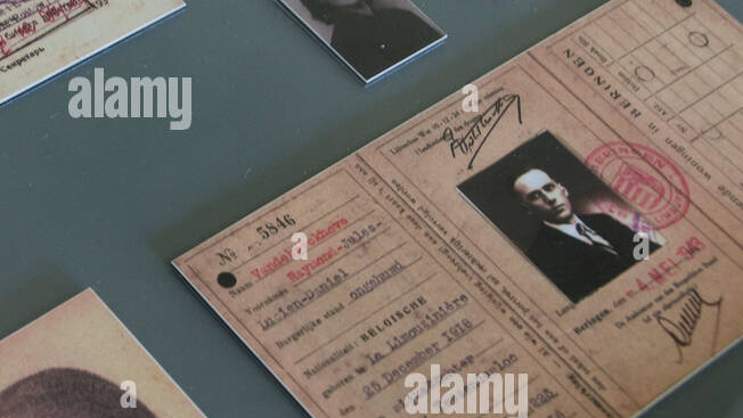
1. Compute the depth of the small portrait photo of smiling woman at (350, 7) in camera coordinates. [inches]
25.7 inches
2. For this image, determine the depth of the red circular stamp at (643, 180). [inches]
24.7 inches
3. How far would I have to move to get from the red circular stamp at (643, 180) to the small portrait photo of smiling woman at (350, 7) in a straight line in inches?
3.9 inches
4. What is the maximum extent of the red circular stamp at (643, 180) in inches?
1.3 inches
